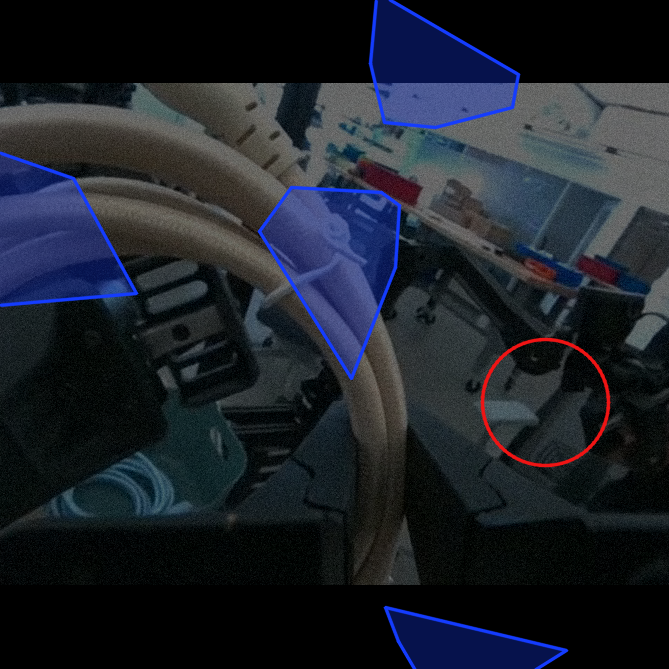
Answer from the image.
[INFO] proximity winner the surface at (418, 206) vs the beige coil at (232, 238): The beige coil at (232, 238)
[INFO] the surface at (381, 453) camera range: 9.0 cm
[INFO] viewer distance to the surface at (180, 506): 59.3 cm
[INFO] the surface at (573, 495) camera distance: 143.8 cm
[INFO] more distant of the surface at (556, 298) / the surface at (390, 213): The surface at (390, 213)
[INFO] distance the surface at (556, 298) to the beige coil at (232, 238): 380.5 cm
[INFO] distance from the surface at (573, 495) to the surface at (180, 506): 132.0 cm
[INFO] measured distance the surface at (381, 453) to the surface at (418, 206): 474.4 cm
